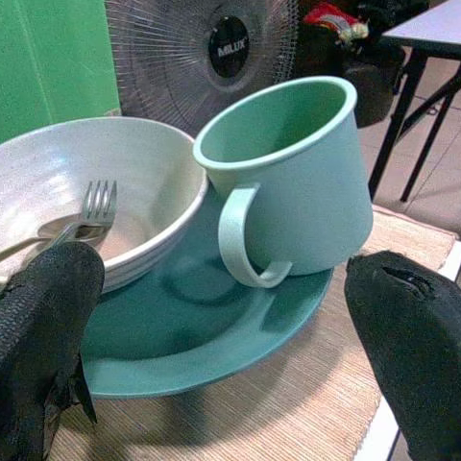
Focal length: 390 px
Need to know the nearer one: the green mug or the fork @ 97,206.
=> The green mug
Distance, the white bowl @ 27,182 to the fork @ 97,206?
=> 4.9cm
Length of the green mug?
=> 10.3cm
